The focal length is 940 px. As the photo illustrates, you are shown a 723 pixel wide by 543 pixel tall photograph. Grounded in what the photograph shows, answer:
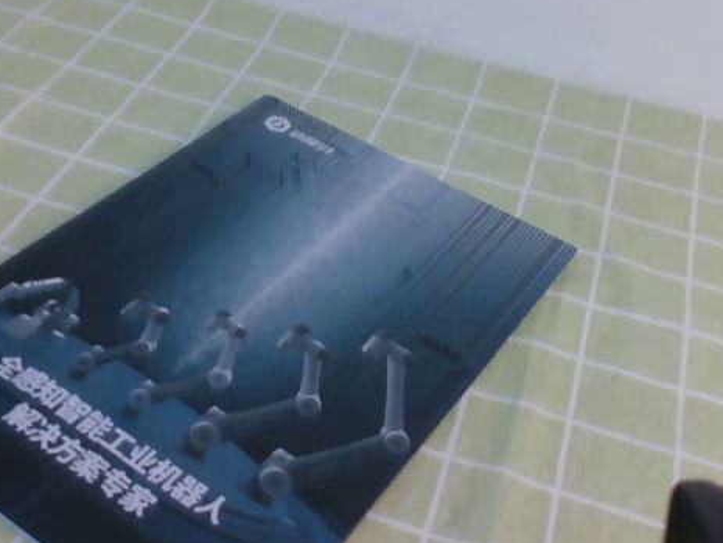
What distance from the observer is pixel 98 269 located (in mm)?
448

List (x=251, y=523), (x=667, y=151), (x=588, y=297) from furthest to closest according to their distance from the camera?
(x=667, y=151), (x=588, y=297), (x=251, y=523)

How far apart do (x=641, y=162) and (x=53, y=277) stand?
34.4 cm

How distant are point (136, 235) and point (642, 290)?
10.21 inches

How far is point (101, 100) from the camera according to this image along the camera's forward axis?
1.777 ft

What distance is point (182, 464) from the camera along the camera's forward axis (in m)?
0.378

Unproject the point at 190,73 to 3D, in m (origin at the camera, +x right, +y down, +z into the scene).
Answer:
(-0.103, -0.119, 0.573)

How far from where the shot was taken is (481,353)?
0.441 metres

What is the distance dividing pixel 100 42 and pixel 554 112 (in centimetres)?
28.4

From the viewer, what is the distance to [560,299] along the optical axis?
476mm

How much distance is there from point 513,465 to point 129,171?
0.829 ft

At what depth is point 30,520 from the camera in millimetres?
353

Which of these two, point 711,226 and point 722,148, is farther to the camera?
point 722,148

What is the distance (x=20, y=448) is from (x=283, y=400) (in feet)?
0.352

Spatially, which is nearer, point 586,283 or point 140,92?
point 586,283

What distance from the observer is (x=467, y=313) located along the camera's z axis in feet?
1.506

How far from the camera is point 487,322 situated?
1.498ft

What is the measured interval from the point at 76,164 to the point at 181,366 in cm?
14.8

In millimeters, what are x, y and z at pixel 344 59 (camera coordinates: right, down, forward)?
(-11, -136, 609)

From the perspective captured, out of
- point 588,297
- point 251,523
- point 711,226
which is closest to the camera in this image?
point 251,523

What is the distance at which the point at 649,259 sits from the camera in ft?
1.667

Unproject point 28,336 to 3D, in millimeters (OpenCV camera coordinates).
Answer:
(-146, 29, 414)
